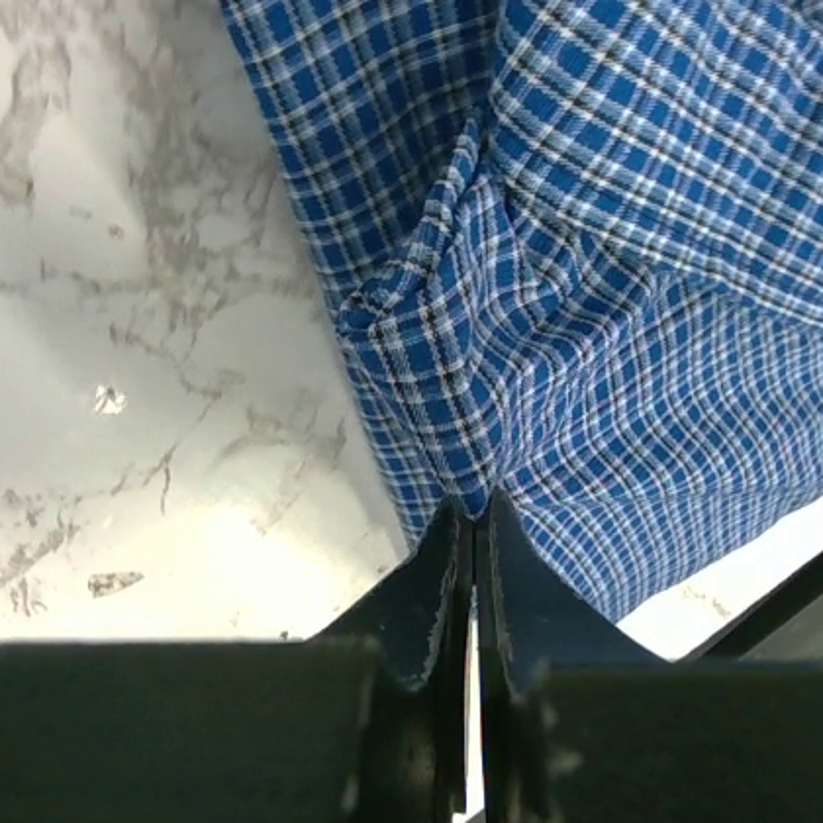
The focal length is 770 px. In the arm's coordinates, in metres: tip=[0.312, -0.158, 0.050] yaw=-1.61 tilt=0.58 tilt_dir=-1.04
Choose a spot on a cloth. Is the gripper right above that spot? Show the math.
Cloth: pixel (688, 232)
Going straight down, the gripper lands at: (409, 428)
Gap right in the image ≈ 0.056 m
Gap up in the image ≈ 0.042 m
Image right, in the arm's axes = (cos(yaw), sin(yaw)) = (cos(-1.61), sin(-1.61)) = (-0.039, -0.999)
Image up, in the arm's axes = (-sin(yaw), cos(yaw)) = (0.999, -0.039)
Move = gap right × image right + gap up × image up = 0.056 × (-0.039, -0.999) + 0.042 × (0.999, -0.039) = (0.040, -0.058) m
New position = tip + move = (0.312, -0.158) + (0.040, -0.058) = (0.352, -0.216) m
Distance to move = √(0.040² + (-0.058)²) = 0.070 m
Lined up (within 0.02 m)? 0.070 ≥ 0.02, so no
